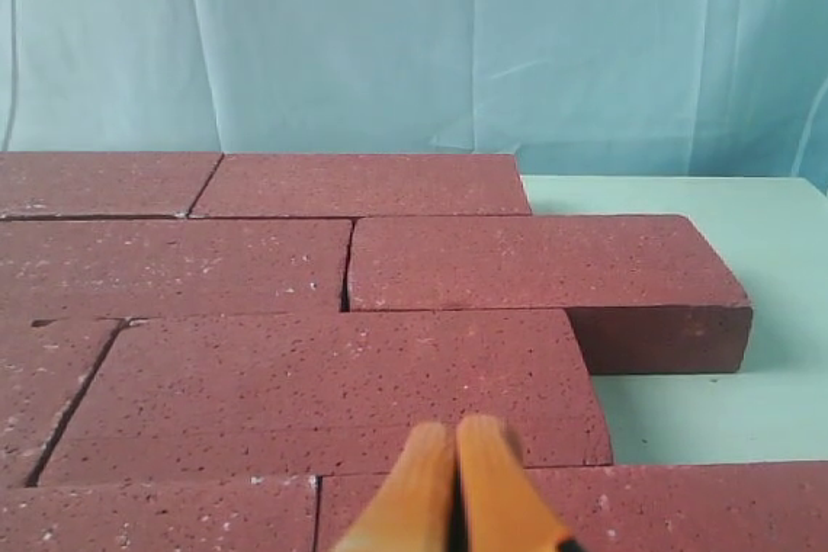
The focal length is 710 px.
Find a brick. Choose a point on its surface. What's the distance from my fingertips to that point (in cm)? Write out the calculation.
Where the fingertips would meet: pixel (459, 473), depth ~ 12.0 cm
Brick: pixel (654, 302), depth ~ 41.2 cm
Forward = object depth - fingertip depth = 41.2 - 12.0 = 29.2 cm
Right of the fingertips ~ 11.1 cm
Down from the fingertips ~ -2.1 cm
Straight-line distance = sqrt(forward**2 + right**2 + down**2) = sqrt(29.2**2 + 11.1**2 + (-2.1)**2) = 31.3 cm
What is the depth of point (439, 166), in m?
0.58
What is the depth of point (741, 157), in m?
0.75
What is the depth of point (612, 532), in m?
0.27
